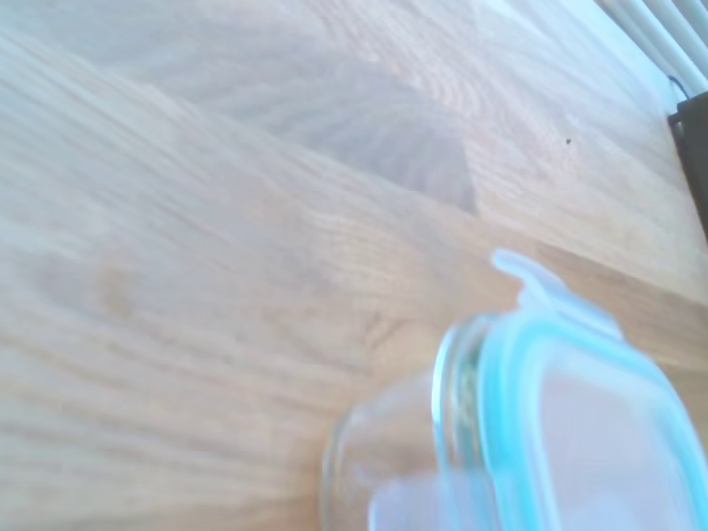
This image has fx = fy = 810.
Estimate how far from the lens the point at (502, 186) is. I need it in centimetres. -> 37.2 cm
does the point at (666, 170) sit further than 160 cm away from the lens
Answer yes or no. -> No
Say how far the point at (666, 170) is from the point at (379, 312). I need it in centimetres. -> 49.7 cm
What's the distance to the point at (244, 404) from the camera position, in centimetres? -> 19.0 cm
